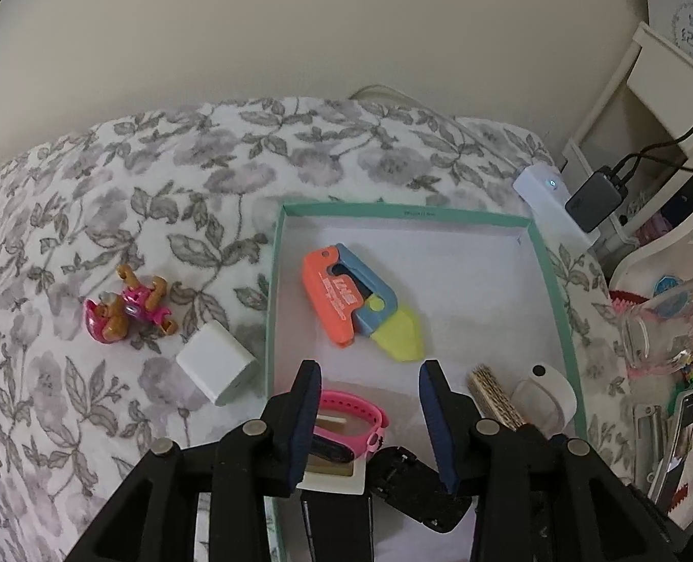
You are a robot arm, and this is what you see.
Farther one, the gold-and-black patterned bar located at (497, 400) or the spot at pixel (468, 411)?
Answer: gold-and-black patterned bar located at (497, 400)
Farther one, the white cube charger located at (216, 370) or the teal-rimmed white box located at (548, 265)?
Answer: teal-rimmed white box
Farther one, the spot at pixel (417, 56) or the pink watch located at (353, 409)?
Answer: spot at pixel (417, 56)
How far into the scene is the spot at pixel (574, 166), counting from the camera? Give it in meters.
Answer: 0.409
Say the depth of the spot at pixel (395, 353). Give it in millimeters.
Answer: 211
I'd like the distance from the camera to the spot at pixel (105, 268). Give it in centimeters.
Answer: 23.5
